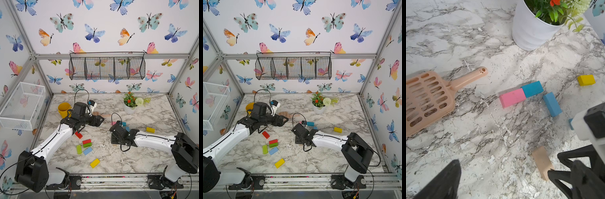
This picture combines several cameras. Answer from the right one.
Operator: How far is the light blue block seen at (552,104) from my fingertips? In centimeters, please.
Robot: ~27.3 cm
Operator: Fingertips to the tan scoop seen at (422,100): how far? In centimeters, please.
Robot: ~22.1 cm
